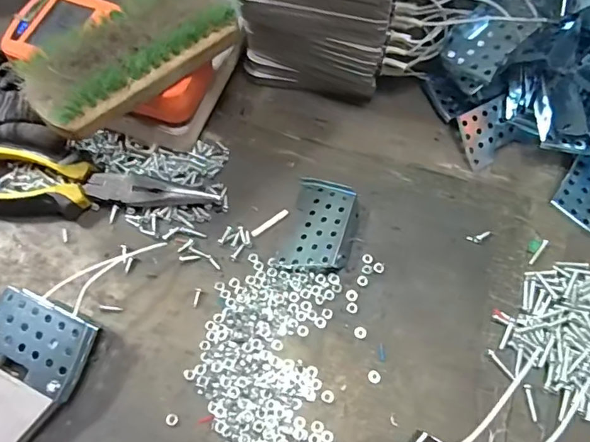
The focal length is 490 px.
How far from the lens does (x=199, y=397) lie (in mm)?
304

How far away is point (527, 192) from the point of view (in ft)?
1.186

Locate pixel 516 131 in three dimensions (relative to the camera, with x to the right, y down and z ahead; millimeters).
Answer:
(177, -72, 382)

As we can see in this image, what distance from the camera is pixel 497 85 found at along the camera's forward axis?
379mm

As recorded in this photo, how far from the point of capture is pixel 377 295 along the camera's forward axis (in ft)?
1.083

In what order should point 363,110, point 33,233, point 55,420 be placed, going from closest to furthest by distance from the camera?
point 55,420
point 33,233
point 363,110

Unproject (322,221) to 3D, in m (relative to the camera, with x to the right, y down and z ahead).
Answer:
(0.020, 0.000, 0.343)

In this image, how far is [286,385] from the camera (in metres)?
0.303

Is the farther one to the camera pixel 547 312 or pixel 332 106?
pixel 332 106

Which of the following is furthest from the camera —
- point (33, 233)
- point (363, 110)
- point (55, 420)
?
point (363, 110)

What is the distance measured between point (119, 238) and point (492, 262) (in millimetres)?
266

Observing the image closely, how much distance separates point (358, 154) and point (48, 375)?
10.05 inches

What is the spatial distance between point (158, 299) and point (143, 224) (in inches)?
2.23

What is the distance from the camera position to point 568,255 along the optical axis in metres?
0.338

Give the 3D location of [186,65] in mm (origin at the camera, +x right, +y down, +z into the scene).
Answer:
(-69, -100, 317)

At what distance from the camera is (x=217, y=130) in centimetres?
38.8

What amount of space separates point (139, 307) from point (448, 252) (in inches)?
8.55

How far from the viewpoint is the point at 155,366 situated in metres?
0.315

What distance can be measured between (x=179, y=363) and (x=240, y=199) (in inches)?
4.82

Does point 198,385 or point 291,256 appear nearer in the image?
point 198,385

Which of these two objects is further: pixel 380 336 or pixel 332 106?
pixel 332 106

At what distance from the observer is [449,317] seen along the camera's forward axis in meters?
0.325

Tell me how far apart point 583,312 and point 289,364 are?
19.9cm
